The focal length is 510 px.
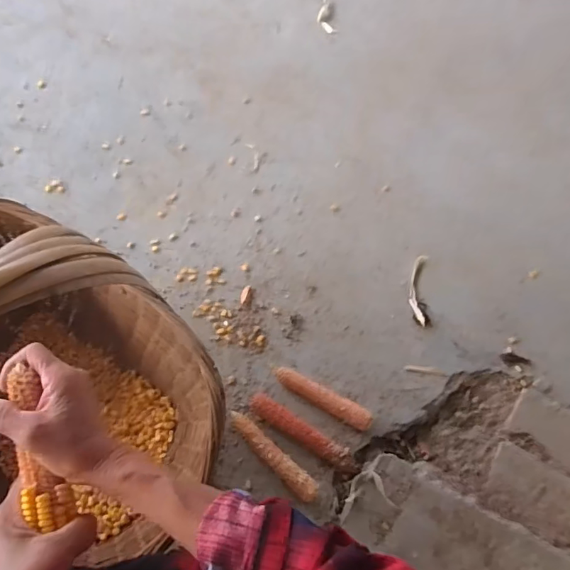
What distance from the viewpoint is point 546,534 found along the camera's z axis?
0.878 metres

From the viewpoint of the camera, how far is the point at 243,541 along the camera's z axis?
12.90 inches

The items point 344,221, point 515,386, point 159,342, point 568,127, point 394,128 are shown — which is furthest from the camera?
point 568,127

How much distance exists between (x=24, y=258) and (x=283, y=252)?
60.3 cm

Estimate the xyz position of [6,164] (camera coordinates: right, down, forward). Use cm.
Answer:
(-56.8, -24.1, 99.5)

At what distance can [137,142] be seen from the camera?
1.103 metres

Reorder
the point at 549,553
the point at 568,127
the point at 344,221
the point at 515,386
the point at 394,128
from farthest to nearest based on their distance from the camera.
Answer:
the point at 568,127
the point at 394,128
the point at 344,221
the point at 515,386
the point at 549,553

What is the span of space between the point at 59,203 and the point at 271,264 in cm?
44.3

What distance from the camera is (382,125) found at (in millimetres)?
1233

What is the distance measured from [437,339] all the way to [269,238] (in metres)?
0.376

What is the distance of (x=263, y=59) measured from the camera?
125.7 cm

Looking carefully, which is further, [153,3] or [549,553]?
[153,3]

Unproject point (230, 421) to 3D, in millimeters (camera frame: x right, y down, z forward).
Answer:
(-95, 231, 832)

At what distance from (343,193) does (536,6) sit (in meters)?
0.802

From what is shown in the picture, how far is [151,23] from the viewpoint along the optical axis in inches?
49.43

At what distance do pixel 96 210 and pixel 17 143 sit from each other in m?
0.237

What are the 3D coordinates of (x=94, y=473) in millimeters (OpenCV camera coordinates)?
(-141, 141, 350)

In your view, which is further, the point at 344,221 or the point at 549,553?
the point at 344,221

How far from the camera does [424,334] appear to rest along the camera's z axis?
3.350 ft

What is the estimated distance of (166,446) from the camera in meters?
0.748

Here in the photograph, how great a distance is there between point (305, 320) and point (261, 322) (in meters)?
0.081

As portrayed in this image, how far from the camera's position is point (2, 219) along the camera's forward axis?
0.727 meters

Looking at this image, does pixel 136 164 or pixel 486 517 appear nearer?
pixel 486 517
